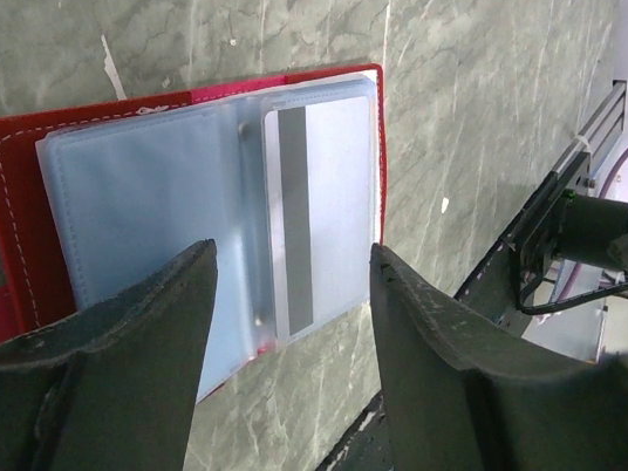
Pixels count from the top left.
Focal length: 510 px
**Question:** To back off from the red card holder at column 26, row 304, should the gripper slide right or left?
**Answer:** Right

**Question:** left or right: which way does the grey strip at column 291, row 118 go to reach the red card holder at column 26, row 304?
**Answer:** Left

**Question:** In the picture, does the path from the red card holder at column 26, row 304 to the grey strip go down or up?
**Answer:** Up

